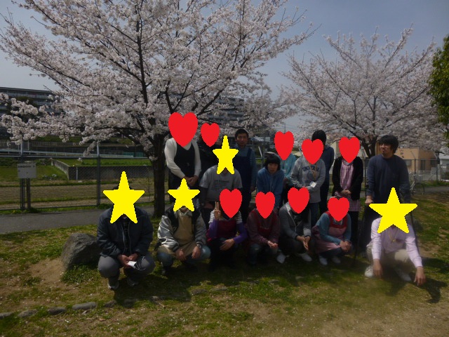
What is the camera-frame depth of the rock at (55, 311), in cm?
266.0
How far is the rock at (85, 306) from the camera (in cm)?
274.0
